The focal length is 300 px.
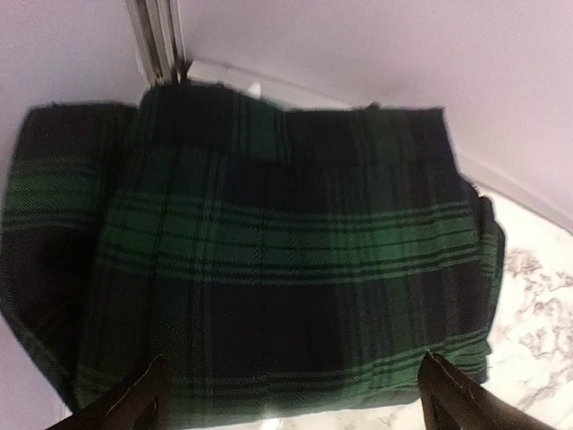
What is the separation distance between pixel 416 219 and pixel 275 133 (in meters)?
0.09

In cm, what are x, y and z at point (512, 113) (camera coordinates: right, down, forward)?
(19.4, -9.5, 20.5)

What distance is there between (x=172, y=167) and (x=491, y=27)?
217 mm

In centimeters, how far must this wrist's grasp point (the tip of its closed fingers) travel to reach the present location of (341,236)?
8.4

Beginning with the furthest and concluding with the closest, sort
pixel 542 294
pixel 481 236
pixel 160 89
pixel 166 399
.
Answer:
pixel 542 294, pixel 481 236, pixel 160 89, pixel 166 399

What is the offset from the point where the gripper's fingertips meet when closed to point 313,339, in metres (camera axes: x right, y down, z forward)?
(0.010, 0.006, 0.052)

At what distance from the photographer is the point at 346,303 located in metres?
0.15

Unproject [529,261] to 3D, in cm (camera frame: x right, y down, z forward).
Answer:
(29.1, 4.9, 28.9)

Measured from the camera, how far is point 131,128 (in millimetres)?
143

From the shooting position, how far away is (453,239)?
6.30 inches

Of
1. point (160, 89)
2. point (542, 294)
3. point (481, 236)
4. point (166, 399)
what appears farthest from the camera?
point (542, 294)

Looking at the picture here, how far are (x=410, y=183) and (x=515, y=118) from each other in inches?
6.19

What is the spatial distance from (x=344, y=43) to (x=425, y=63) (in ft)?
0.21

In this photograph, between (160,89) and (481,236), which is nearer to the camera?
(160,89)

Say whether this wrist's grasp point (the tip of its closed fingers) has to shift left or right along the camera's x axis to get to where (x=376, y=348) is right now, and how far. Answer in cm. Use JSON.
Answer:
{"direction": "right", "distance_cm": 4.4}

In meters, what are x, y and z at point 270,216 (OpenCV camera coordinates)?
(-0.011, -0.002, 0.155)

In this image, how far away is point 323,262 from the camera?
155 millimetres

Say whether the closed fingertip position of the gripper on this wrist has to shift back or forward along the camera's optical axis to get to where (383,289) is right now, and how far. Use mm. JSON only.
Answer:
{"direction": "forward", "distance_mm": 62}

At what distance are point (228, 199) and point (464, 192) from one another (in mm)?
139

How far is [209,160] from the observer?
15.0cm

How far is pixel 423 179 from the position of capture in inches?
6.47

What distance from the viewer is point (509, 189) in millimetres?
297

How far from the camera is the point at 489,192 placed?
29.0 cm

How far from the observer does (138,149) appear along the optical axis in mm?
141

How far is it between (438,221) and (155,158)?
0.16 m

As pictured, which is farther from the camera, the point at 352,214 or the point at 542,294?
the point at 542,294

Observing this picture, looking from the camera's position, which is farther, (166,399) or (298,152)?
(298,152)
